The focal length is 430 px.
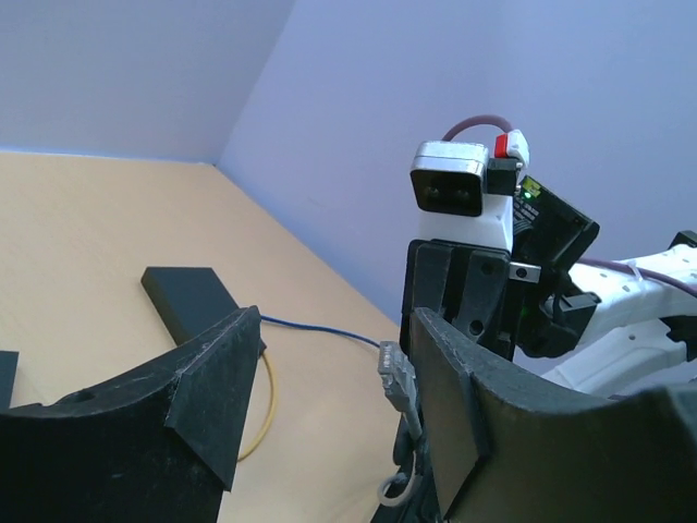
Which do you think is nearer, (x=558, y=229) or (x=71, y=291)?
(x=558, y=229)

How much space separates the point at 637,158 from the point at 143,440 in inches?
31.86

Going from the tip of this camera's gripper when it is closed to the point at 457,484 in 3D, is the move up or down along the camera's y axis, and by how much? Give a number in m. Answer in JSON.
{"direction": "down", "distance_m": 0.027}

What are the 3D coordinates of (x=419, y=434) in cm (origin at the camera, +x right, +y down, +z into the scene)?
(3.2, 7.7, 19.7)

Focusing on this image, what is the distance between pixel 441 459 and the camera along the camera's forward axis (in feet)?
0.327

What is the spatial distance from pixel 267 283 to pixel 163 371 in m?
0.635

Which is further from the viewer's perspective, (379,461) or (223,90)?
(223,90)

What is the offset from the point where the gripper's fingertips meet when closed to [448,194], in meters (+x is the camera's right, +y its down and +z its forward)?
(0.063, -0.060, 0.102)

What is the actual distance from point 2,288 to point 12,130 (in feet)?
1.026

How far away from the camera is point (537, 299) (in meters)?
0.323

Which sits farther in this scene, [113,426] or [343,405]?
[343,405]

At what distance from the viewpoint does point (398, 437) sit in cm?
20.9

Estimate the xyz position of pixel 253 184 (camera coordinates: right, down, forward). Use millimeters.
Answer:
(-224, -190, 971)

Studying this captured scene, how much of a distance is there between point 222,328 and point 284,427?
16.33 inches

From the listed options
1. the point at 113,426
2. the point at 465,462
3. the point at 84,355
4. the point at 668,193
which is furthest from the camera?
the point at 668,193

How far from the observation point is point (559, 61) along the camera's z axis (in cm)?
69.5

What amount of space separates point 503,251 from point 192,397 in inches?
8.18

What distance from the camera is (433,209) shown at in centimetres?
26.4

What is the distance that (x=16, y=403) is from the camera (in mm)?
351

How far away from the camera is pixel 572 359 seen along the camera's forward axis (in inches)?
19.96

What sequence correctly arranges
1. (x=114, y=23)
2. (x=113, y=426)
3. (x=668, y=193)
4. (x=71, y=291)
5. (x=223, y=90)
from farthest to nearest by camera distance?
(x=223, y=90) > (x=668, y=193) > (x=114, y=23) > (x=71, y=291) > (x=113, y=426)

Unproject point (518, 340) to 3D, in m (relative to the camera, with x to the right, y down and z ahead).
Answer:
(0.134, 0.058, 0.339)

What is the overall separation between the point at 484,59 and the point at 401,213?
30.7cm

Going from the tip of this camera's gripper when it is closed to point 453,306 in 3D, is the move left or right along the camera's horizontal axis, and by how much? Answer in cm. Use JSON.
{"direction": "right", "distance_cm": 6.5}

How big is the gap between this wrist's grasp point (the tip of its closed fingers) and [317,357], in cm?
50.3

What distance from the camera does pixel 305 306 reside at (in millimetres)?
728

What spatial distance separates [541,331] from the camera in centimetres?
33.3
